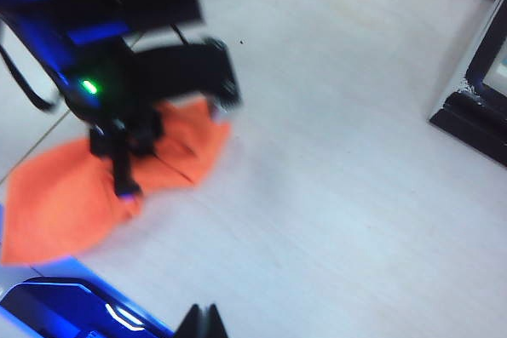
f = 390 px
If the items were listed from top to bottom as they appear in the image, would the green light near 91,88 come before the orange rag near 62,206? Return JSON. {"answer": "yes"}
If this photo were flipped upside down, would the green light near 91,88 appear above the orange rag near 62,206? Return JSON. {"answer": "no"}
Turning the photo upside down by spinning it 180 degrees, on which side would the green light near 91,88 appear, left or right? Return JSON. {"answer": "right"}
Would a gripper entering from the right border of the photo reach the green light near 91,88 sooner than one entering from the left border? Return JSON. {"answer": "no"}
Which side border of the image, right or left, has less space between it and the orange rag near 62,206? Return JSON. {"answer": "left"}
